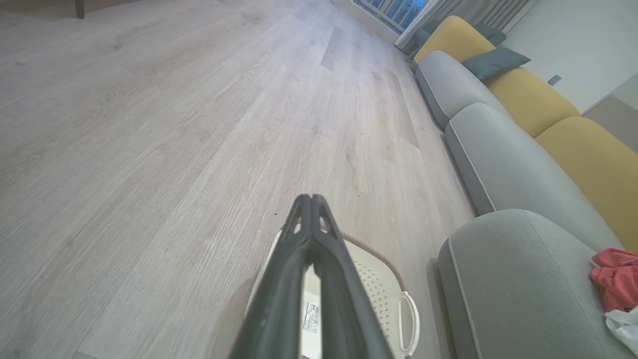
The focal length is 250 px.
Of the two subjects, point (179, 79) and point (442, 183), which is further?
point (442, 183)

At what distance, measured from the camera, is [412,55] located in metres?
3.340

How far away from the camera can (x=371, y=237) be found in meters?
0.794

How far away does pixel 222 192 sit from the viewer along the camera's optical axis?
624 millimetres

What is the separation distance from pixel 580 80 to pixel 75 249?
333.8 centimetres

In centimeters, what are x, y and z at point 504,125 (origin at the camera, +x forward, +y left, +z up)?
(141.7, -111.8, 27.8)

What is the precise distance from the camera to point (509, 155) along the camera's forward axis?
123.7 cm

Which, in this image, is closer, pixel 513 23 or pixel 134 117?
pixel 134 117

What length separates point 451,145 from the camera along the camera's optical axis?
1682mm

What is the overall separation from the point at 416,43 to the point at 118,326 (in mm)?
4135

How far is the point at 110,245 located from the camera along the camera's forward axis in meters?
0.442

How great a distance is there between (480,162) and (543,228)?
2.883 feet

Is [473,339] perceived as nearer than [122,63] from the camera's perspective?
Yes

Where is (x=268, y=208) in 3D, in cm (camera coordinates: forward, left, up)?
(66.5, 13.2, -9.9)

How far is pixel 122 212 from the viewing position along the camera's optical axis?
485 millimetres

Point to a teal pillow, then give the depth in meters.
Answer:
[493,62], 2.399 meters

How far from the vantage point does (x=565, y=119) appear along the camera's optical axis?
1683 millimetres

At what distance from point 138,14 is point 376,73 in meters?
1.725
